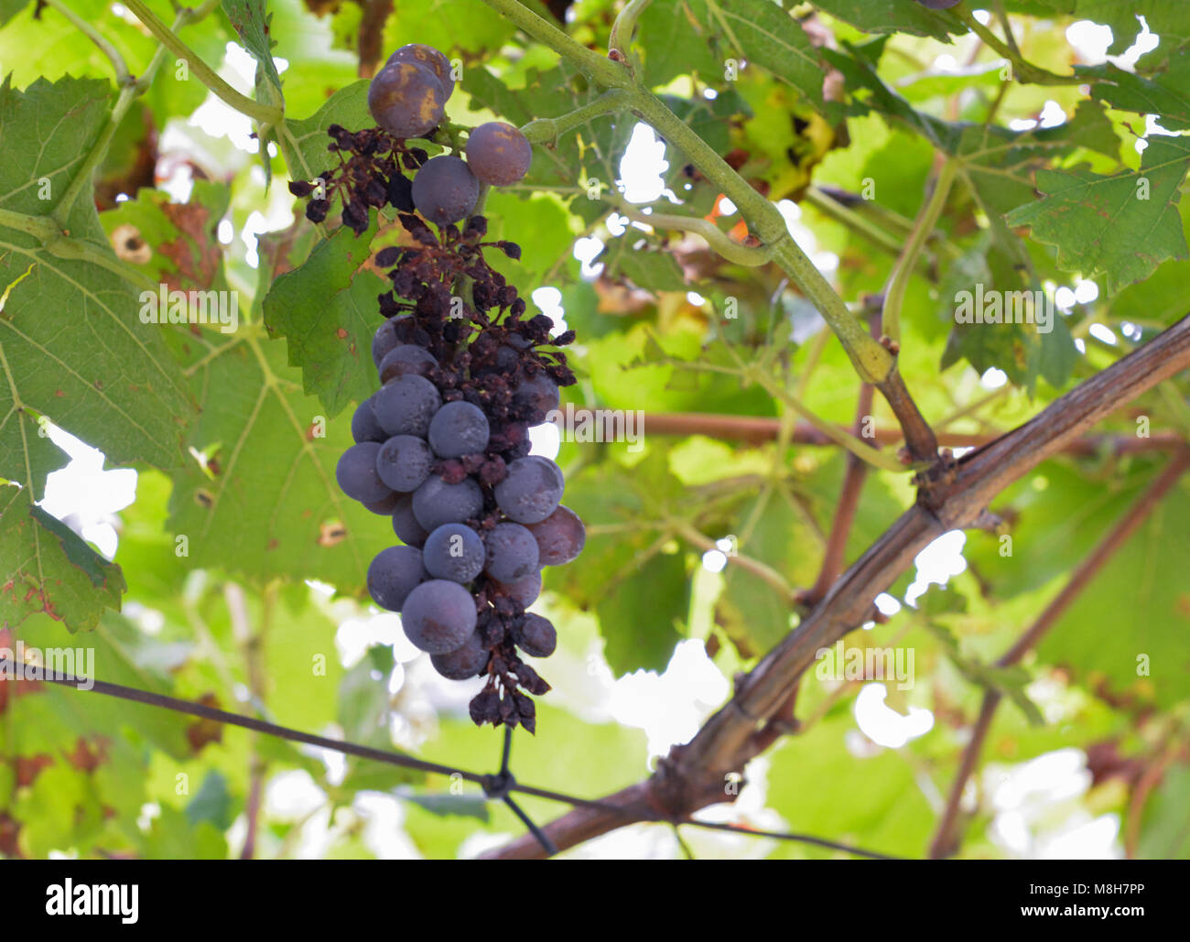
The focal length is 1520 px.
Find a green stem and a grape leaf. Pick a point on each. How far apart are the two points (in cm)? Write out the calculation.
Green stem: at (914, 250), depth ≈ 42.2 cm
Grape leaf: at (268, 471), depth ≈ 44.7 cm
Difference in the image plane ≈ 19.4 cm
Depth difference = 44.7 - 42.2 = 2.5 cm
Total distance = √(difference in the image plane² + depth difference²) = √(19.4² + 2.5²) = 19.6 cm
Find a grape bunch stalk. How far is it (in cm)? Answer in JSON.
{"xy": [452, 396], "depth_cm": 32.0}
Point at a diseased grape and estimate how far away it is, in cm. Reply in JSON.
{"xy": [405, 99], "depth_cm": 30.9}
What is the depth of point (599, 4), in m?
0.498
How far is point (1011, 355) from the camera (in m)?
0.447
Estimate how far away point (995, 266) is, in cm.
46.4
